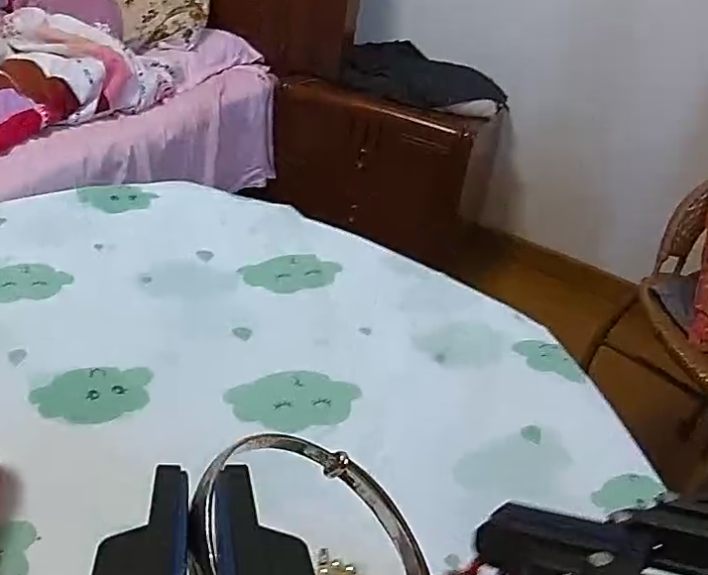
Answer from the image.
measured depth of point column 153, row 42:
1.43 m.
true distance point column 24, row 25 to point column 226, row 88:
0.51 m.
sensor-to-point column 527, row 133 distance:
1.69 m.
